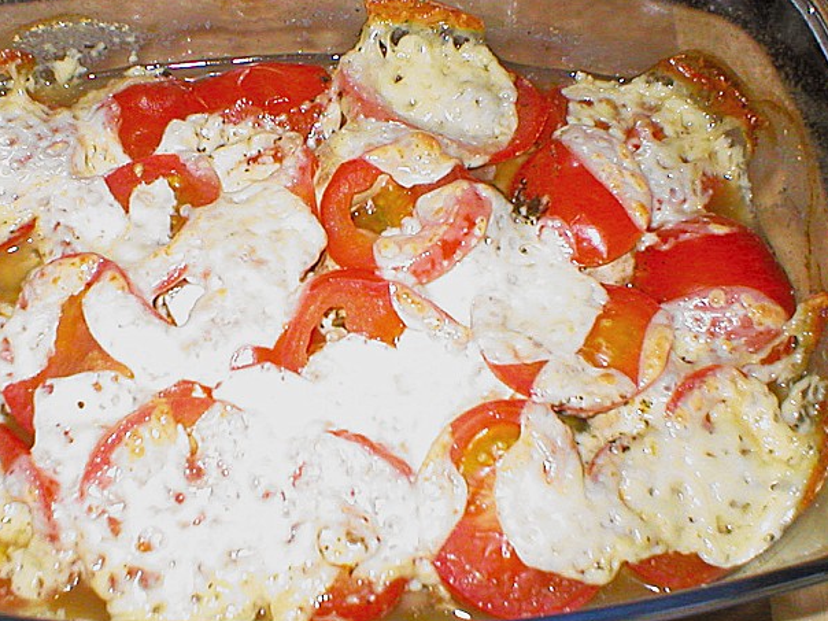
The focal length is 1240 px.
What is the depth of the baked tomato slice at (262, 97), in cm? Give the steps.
Edge pixels: (194, 83), (322, 110)
True span ≈ 5.1 cm
Span in the image = sqrt((322 - 194)^2 + (110 - 83)^2) = 131 px
Depth = focal length * true span / span in the image = 1240 * 5.1 / 131 = 48.3 cm
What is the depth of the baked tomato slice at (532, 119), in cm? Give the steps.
Edge pixels: (522, 77), (494, 163)
True span ≈ 3.6 cm
Span in the image = sqrt((522 - 494)^2 + (163 - 77)^2) = 90 px
Depth = focal length * true span / span in the image = 1240 * 3.6 / 90 = 49.6 cm
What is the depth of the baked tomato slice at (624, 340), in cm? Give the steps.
Edge pixels: (635, 288), (605, 368)
True span ≈ 2.9 cm
Span in the image = sqrt((635 - 605)^2 + (368 - 288)^2) = 85 px
Depth = focal length * true span / span in the image = 1240 * 2.9 / 85 = 42.3 cm
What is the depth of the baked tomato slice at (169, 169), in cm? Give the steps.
Edge pixels: (106, 184), (218, 177)
True span ≈ 4.2 cm
Span in the image = sqrt((218 - 106)^2 + (184 - 177)^2) = 112 px
Depth = focal length * true span / span in the image = 1240 * 4.2 / 112 = 46.5 cm
